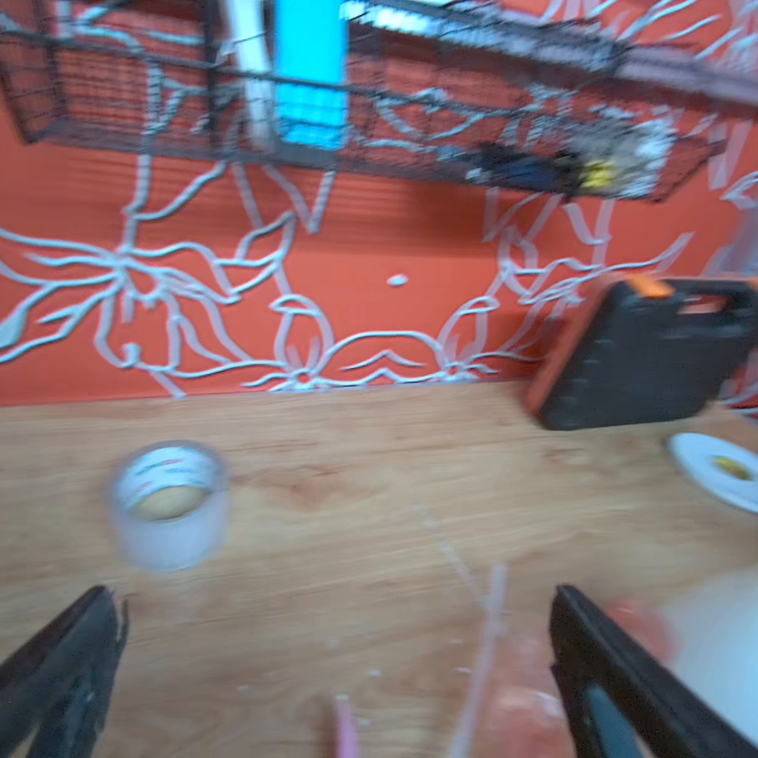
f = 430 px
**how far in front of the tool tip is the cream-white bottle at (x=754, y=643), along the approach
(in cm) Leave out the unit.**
6.8

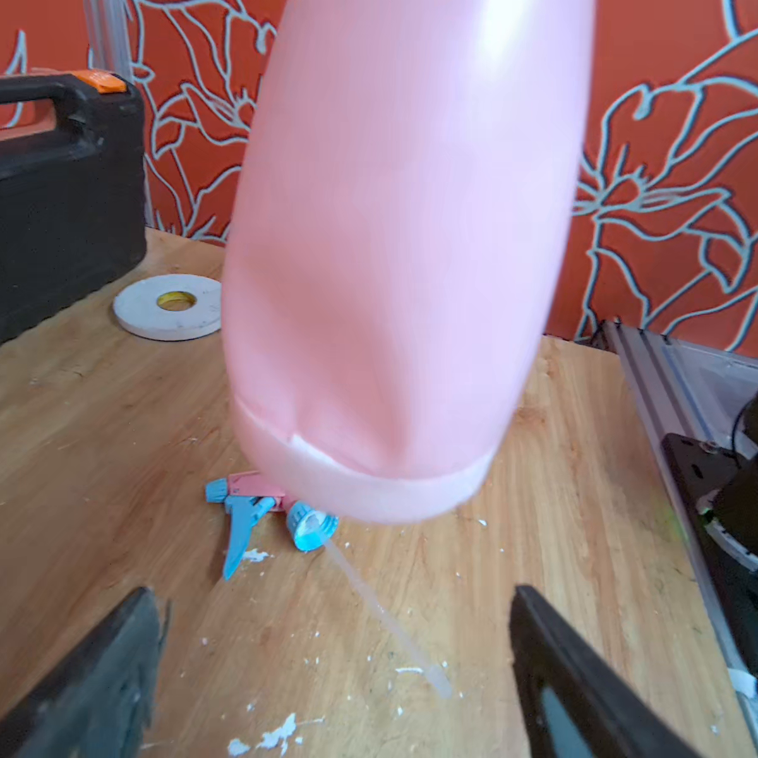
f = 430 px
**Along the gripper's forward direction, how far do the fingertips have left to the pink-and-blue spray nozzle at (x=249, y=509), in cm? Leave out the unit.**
14.7

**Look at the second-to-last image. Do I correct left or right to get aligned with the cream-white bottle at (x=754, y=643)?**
right

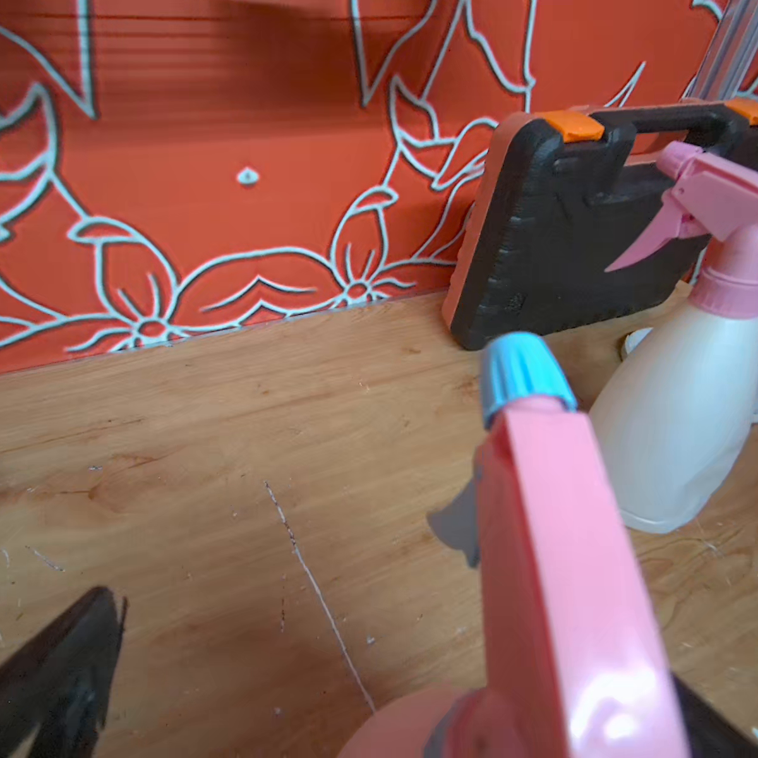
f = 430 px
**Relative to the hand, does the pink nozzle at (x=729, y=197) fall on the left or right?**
right

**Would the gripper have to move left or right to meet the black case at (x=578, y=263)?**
right

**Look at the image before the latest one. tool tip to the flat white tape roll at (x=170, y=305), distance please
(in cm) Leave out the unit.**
43.2

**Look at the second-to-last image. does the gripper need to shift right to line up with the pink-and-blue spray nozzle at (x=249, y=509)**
Nope.

